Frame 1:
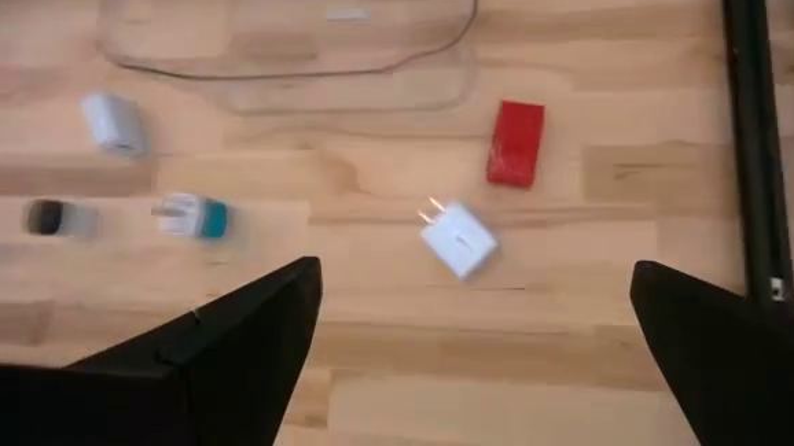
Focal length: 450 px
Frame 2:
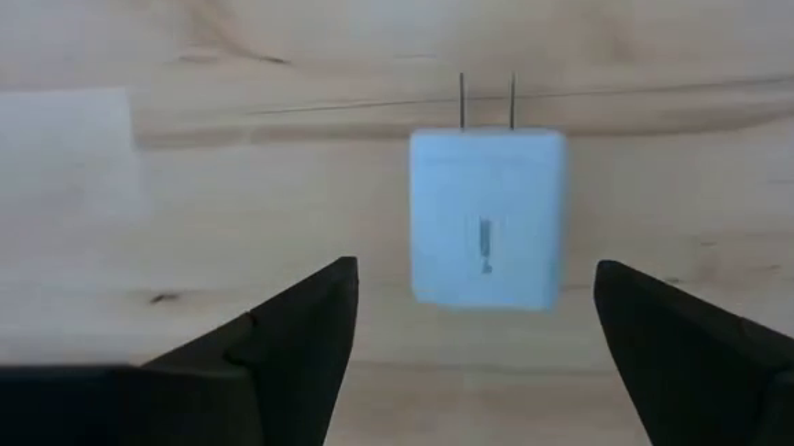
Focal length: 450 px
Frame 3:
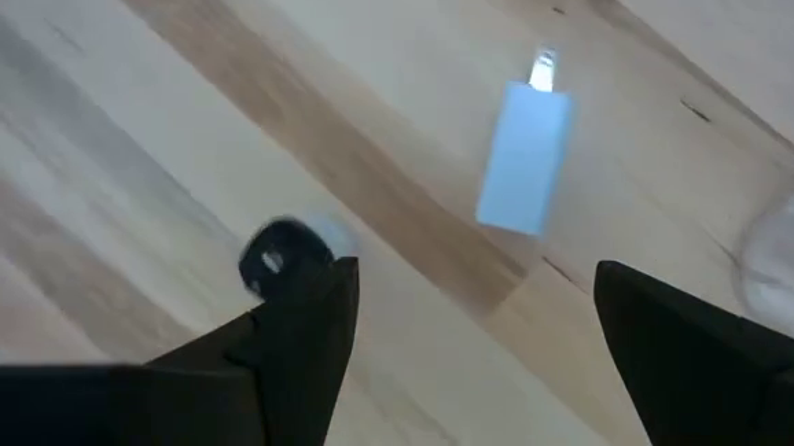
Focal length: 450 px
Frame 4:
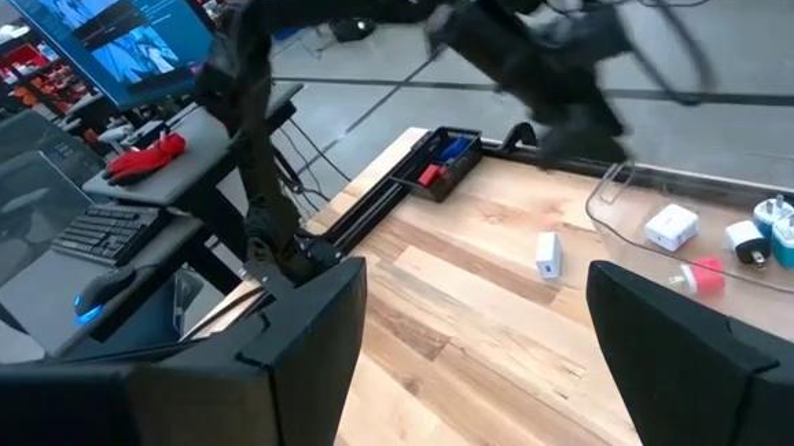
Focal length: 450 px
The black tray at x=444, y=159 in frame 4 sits 824 millimeters from the camera.
